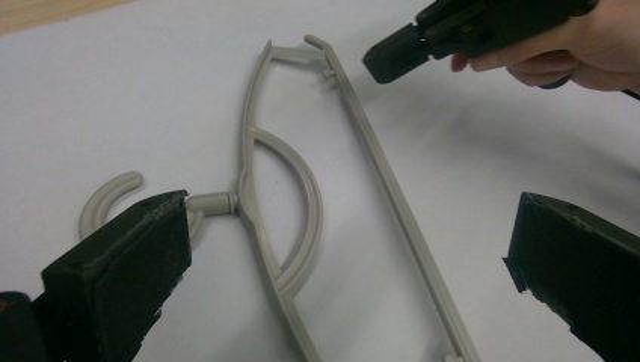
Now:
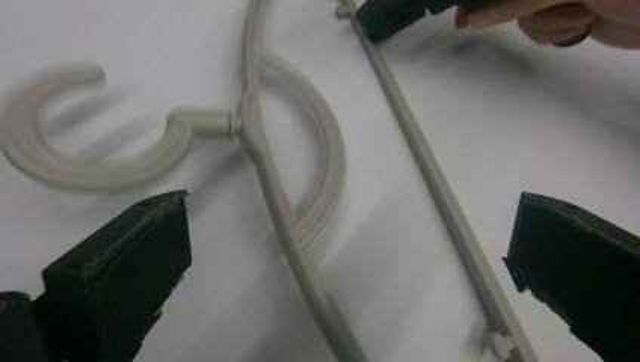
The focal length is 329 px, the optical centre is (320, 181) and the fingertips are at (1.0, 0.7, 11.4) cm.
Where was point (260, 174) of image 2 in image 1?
[252, 239]
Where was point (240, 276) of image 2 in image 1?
[234, 323]
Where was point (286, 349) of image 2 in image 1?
out of view
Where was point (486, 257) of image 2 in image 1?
[444, 281]
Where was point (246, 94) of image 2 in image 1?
[242, 174]
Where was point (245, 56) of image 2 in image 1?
[241, 141]
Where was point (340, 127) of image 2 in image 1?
[321, 186]
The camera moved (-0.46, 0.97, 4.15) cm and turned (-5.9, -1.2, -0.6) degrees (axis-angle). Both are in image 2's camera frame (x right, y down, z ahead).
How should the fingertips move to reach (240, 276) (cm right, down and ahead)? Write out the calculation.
Same point in image 1: (234, 323)
Lens distortion: too large to triangulate
Depth by eye ≈ 13.6 cm
Right of the camera = (x - centre x) × depth / focal length = (240 - 320) × 13.6 / 329 = -3.3 cm
Down from the camera = (y - centre y) × depth / focal length = (276 - 181) × 13.6 / 329 = 3.9 cm
From the fingertips = (right, down, depth) - fingertips = (-3.3, 3.9, 13.6) - (1.0, 0.7, 11.4) = (-4.3, 3.2, 2.2) cm
Would closing now pinch that exact spot? no
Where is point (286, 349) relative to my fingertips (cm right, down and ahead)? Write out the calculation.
Same point in image 1: out of view, so can't triangulate
Depth by eye ≈ 12.6 cm
Right of the camera = (x - centre x) × depth / focal length = (286 - 320) × 12.6 / 329 = -1.3 cm
Down from the camera = (y - centre y) × depth / focal length = (349 - 181) × 12.6 / 329 = 6.4 cm
From the fingertips = (right, down, depth) - fingertips = (-1.3, 6.4, 12.6) - (1.0, 0.7, 11.4) = (-2.3, 5.7, 1.2) cm
Would closing now pinch that exact spot? no
